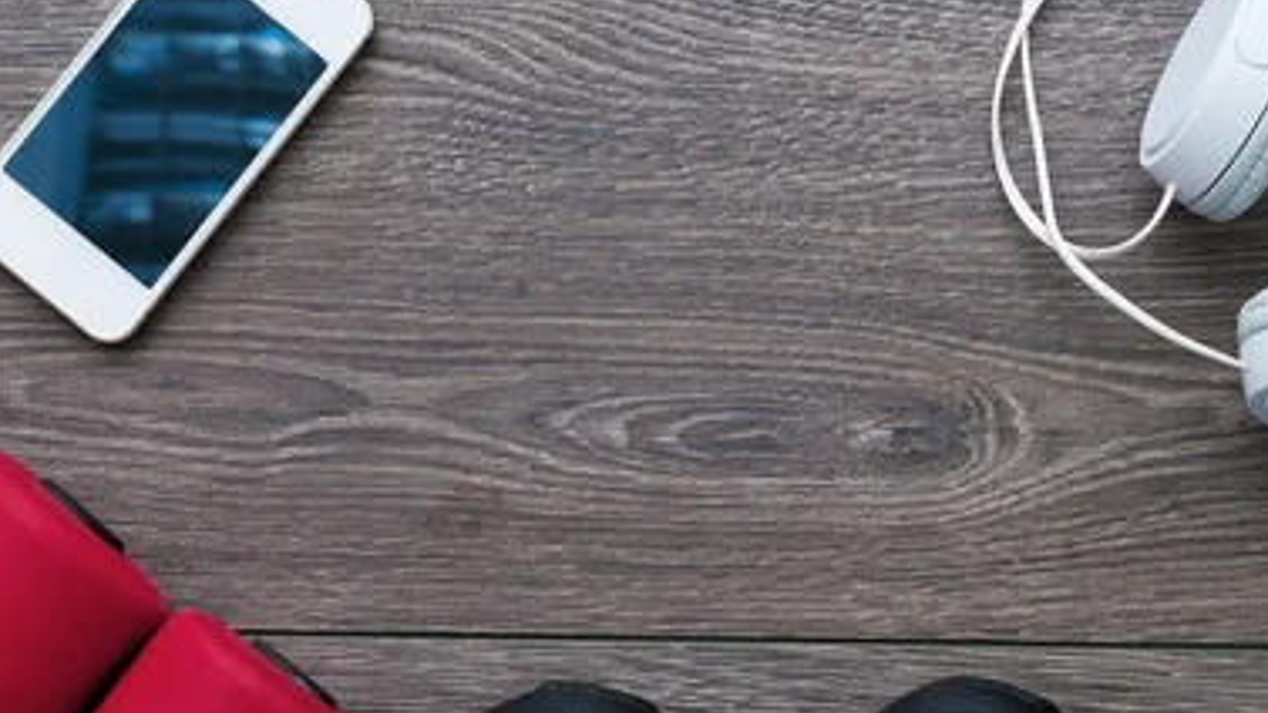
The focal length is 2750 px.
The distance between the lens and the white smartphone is 0.748 m.
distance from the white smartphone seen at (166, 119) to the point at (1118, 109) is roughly 0.259 m
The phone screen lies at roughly 0.748 m from the camera.
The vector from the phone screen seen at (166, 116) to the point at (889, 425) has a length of 0.214 m.
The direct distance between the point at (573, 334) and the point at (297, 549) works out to 0.094 m.
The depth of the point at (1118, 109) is 0.747 m.
